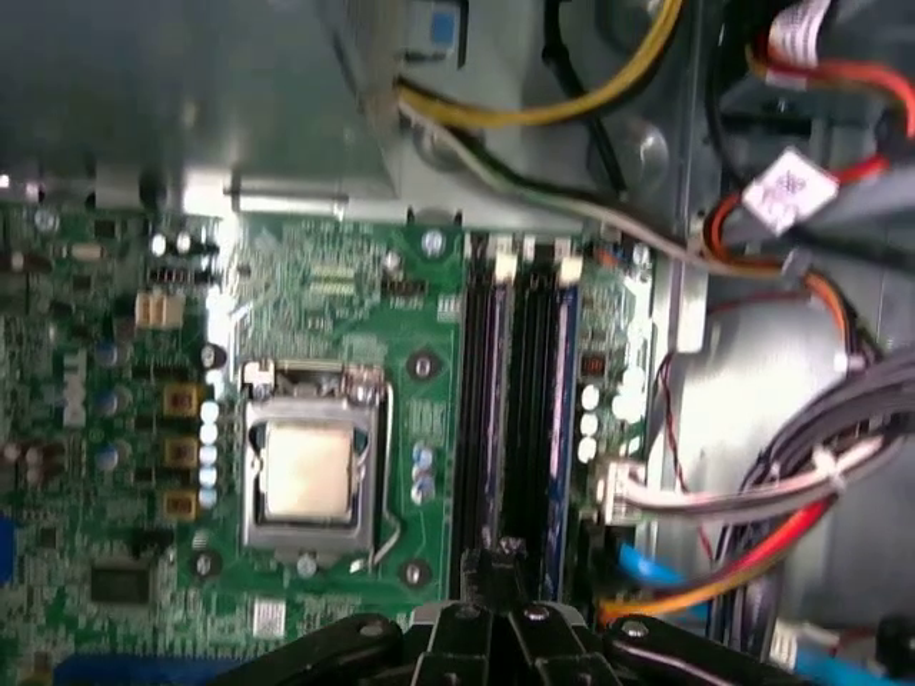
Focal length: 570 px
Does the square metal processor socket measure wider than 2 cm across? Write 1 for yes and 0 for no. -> 1
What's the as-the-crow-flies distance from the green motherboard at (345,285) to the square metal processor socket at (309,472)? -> Approx. 6.6 cm.
